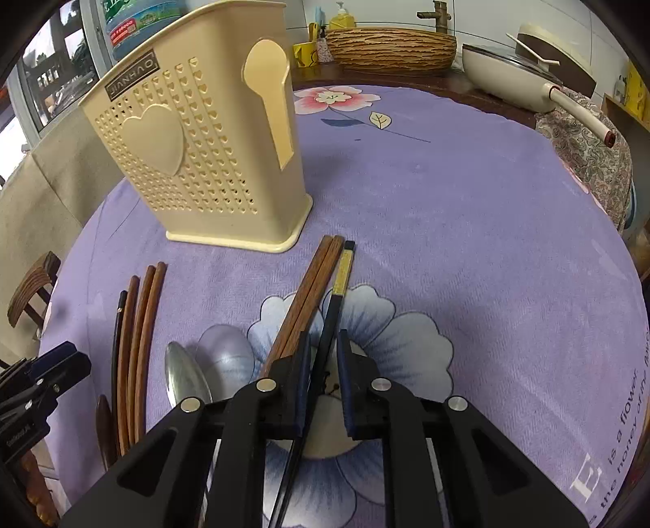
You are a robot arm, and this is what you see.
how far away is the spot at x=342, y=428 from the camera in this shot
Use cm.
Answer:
10.4 centimetres
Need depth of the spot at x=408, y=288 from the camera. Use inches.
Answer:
5.6 inches
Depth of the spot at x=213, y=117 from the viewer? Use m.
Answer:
0.089 metres
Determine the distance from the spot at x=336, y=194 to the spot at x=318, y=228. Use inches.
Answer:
1.6 inches
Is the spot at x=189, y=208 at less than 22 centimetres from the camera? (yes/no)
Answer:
yes
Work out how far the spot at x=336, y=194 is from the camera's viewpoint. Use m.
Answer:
0.198 metres
